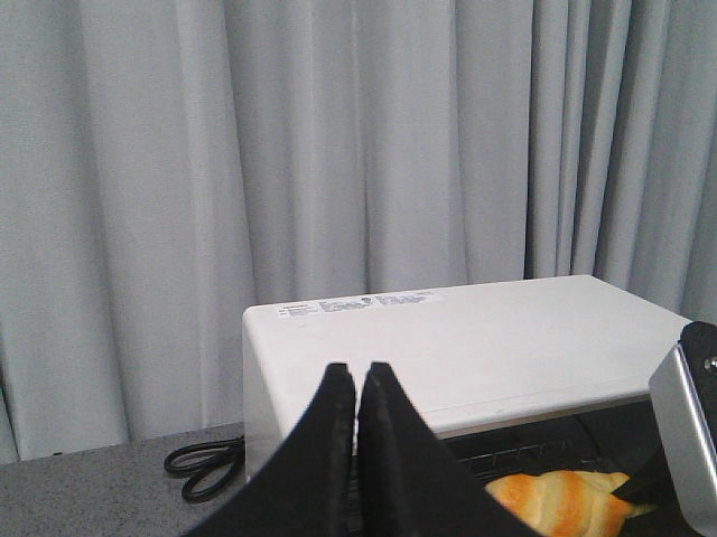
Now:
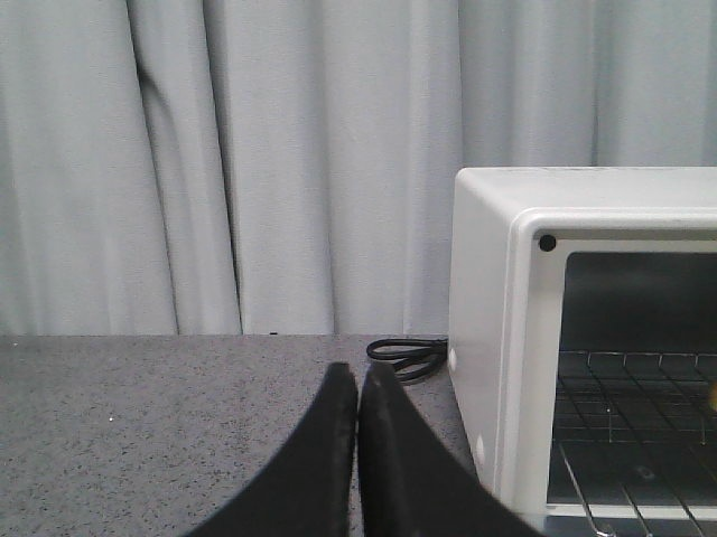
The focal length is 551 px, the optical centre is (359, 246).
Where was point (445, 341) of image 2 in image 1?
[242, 439]
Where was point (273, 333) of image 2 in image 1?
[58, 454]
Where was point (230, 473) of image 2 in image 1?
out of view
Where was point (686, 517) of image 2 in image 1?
out of view
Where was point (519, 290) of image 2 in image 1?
hidden
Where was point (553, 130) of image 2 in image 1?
[331, 226]
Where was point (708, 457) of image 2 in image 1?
out of view
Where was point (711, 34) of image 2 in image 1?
[450, 144]
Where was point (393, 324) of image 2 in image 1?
[192, 418]
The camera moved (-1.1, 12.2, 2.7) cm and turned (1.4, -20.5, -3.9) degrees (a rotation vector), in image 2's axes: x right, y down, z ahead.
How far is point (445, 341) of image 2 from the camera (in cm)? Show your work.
In image 1: (242, 439)
Lens distortion: small
With the camera's turn undone = (242, 439) rotated by (-1.4, 20.5, 3.9) degrees = (428, 450)
Parallax in y = 450 - 341 = 109 px
Pixels from centre = 450 - 246 = 204 px
Depth = (focal length * move down - pixels from centre * move ahead) / parallax = (551 * 12.2 - 204 * 2.7) / 109 = (6722.2 - 550.8) / 109 = 6171.4 / 109 = 56.6 cm
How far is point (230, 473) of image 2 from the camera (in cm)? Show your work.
In image 1: out of view, so can't triangulate
Depth by eye ≈ 40.1 cm
